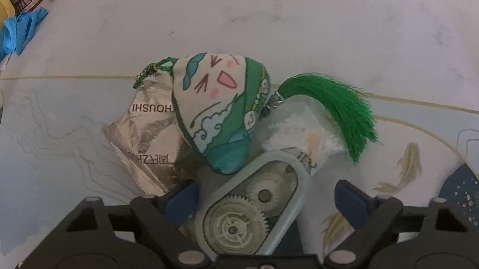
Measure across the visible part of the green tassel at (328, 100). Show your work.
Actual size ≈ 6.7 cm
Opposite edges: (298, 74), (374, 141)
Size in pixels = √((374 - 298)² + (141 - 74)²) = 101 px
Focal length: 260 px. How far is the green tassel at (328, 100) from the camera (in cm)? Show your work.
Depth = focal length · actual size / size in pixels = 260 · 6.7 / 101 = 17.2 cm
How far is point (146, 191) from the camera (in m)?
0.160
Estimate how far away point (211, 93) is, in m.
0.135
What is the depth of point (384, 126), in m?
0.187
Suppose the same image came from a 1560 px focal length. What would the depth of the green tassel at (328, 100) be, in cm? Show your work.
Depth = focal length · actual size / size in pixels = 1560 · 6.7 / 101 = 103.5 cm
